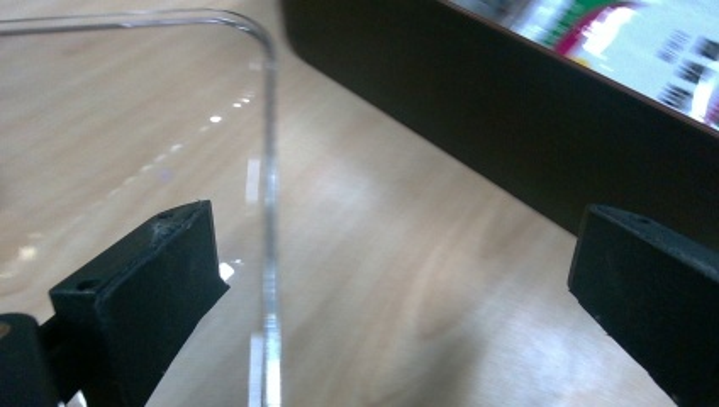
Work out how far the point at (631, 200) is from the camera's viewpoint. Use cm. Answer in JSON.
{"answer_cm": 11.6}
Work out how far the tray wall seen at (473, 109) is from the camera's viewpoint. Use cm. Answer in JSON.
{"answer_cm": 13.5}
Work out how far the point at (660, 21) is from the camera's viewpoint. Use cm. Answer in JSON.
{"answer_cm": 12.1}
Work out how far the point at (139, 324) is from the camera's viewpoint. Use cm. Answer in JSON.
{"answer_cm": 6.2}
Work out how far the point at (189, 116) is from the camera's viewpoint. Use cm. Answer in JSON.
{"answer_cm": 17.3}
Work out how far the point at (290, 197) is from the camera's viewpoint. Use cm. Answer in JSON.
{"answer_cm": 15.2}
